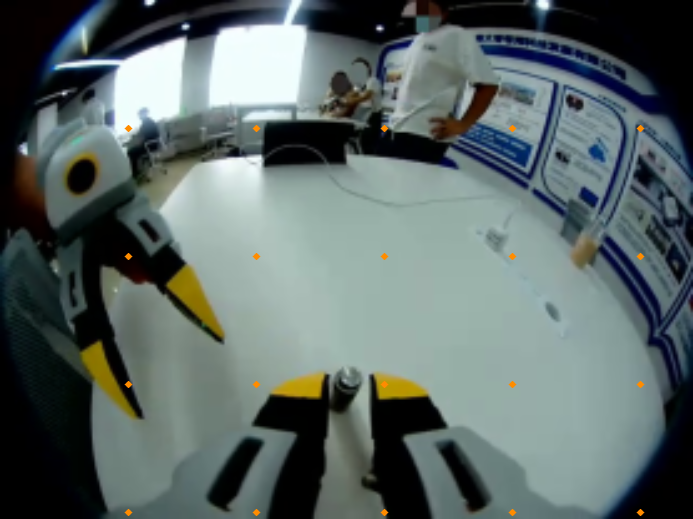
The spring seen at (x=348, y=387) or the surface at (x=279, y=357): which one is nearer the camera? spring seen at (x=348, y=387)
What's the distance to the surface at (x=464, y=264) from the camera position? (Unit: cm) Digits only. 30.9
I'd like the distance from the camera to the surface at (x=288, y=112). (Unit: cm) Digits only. 143.0
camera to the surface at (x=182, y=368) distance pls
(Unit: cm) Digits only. 13.7
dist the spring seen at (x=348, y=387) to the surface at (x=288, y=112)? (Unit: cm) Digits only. 188.8
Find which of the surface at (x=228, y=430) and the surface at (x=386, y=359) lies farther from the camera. surface at (x=386, y=359)
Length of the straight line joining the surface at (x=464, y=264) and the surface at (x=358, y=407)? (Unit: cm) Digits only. 25.5
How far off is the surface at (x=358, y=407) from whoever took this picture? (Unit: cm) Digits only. 14.7
